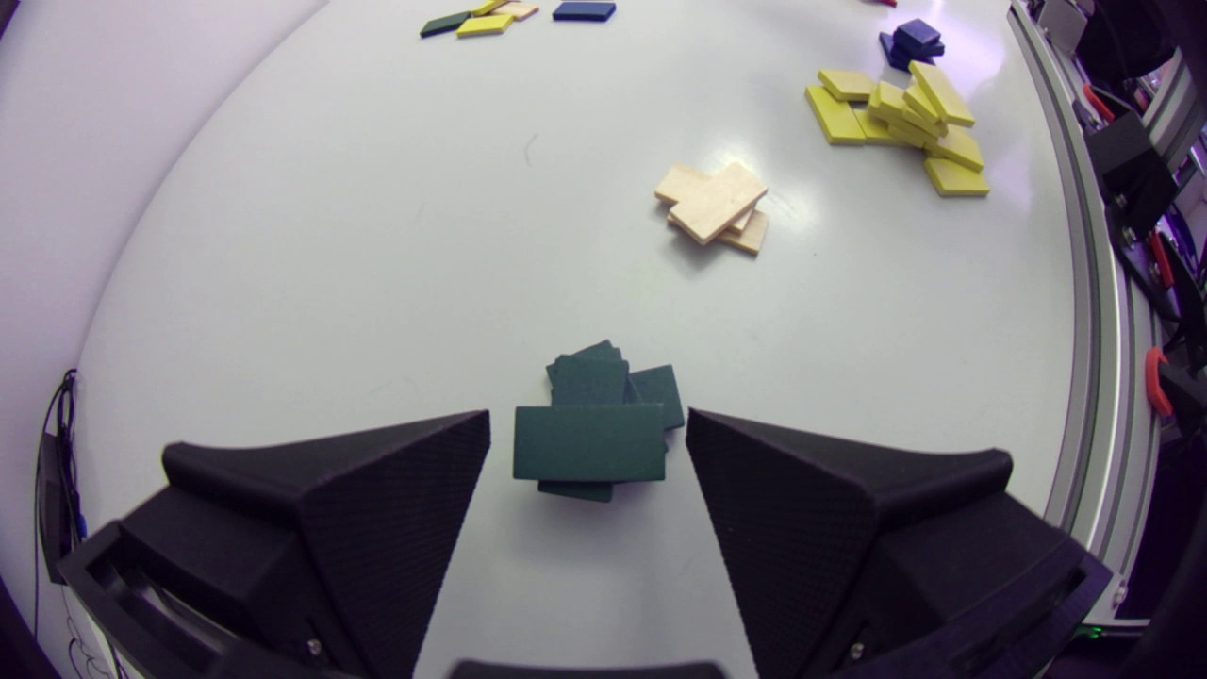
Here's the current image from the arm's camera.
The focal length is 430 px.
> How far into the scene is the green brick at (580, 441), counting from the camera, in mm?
Depth: 118 millimetres.
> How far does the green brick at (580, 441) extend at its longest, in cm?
I make the green brick at (580, 441) about 4.3 centimetres.
